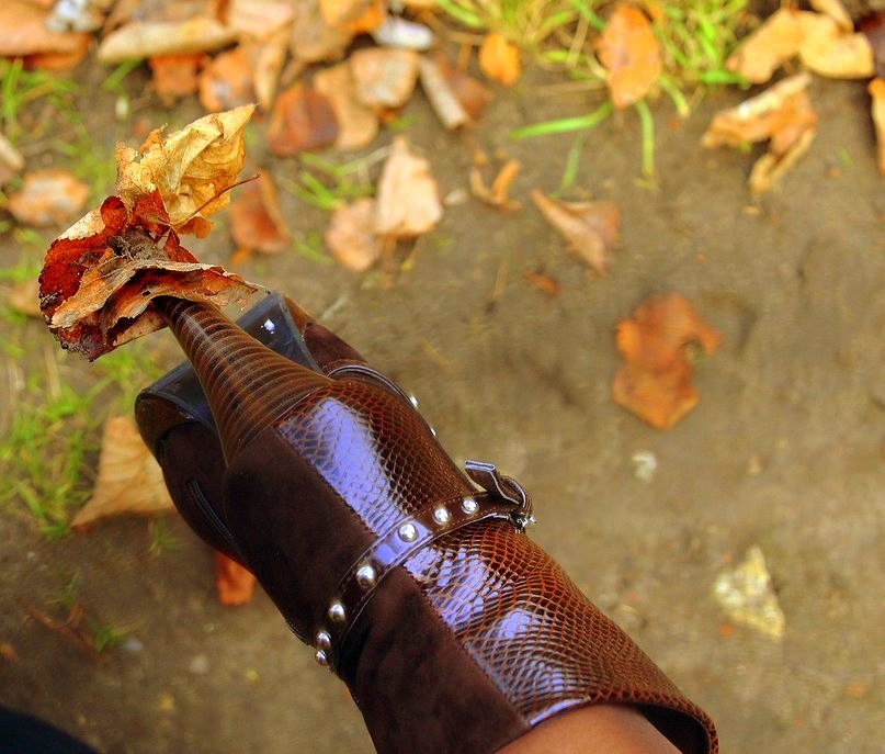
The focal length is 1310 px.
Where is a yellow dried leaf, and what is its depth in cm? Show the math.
Pixel: (186, 166)
Edge pixels: (121, 198), (253, 110)
Apparent size = √((253 − 121)² + (198 − 110)²) = 159 px
Real size ≈ 6.3 cm
Depth = focal length × real size ÷ apparent size = 1310 × 6.3 ÷ 159 = 51.9 cm
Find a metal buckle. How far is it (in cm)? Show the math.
Pixel: (502, 491)
Edge pixels: (467, 459), (534, 521)
Apparent size = √((534 − 467)² + (521 − 459)²) = 91 px
Real size ≈ 3.8 cm
Depth = focal length × real size ÷ apparent size = 1310 × 3.8 ÷ 91 = 54.7 cm
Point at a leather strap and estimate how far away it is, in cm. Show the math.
Pixel: (393, 556)
Edge pixels: (314, 636), (487, 493)
Apparent size = √((487 − 314)² + (636 − 493)²) = 224 px
Real size ≈ 8.9 cm
Depth = focal length × real size ÷ apparent size = 1310 × 8.9 ÷ 224 = 52.0 cm
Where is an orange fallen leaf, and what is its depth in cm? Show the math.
Pixel: (805, 44)
Edge pixels: (738, 47), (871, 47)
Apparent size = 871 − 738 = 133 px
Real size ≈ 7.3 cm
Depth = focal length × real size ÷ apparent size = 1310 × 7.3 ÷ 133 = 71.9 cm
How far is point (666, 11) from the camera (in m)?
0.737
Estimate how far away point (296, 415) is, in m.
0.529
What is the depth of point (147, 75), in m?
0.754
